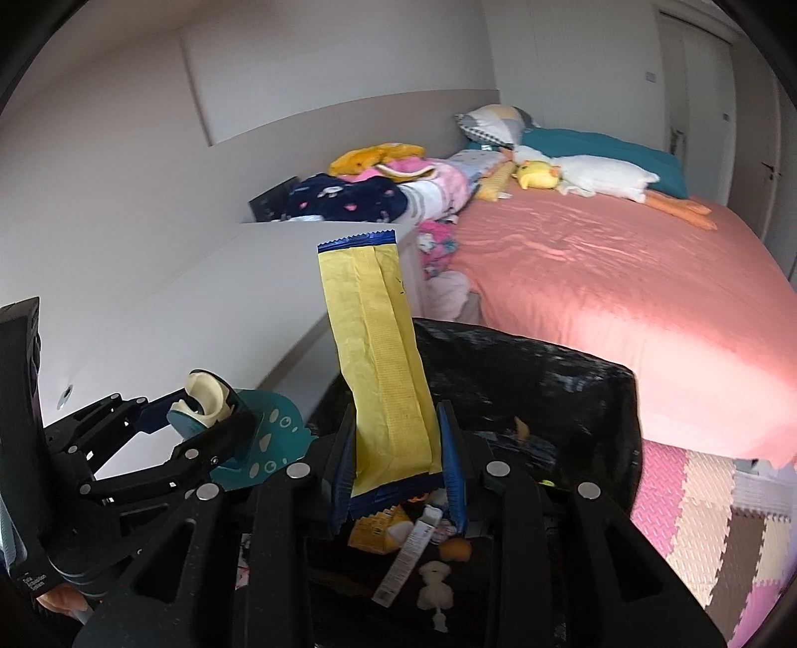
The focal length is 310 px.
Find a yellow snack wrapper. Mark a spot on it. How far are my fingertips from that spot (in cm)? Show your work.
Where the fingertips would meet: pixel (403, 420), depth ≈ 12.9 cm
Yellow snack wrapper: pixel (381, 348), depth ≈ 12.6 cm
Ahead = object depth − fingertip depth = 12.6 − 12.9 = -0.3 cm
Right of the fingertips ≈ -0.9 cm
Down from the fingertips ≈ -3.1 cm
Straight-line distance = √(ahead² + right² + down²) = √((-0.3)² + (-0.9)² + (-3.1)²) = 3.2 cm
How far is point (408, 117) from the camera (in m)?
1.072
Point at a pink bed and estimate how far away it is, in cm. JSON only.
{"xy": [622, 288], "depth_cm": 65.2}
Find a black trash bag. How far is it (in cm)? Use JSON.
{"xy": [548, 379], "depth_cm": 33.2}
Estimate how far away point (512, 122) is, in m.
1.409
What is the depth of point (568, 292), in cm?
68.8
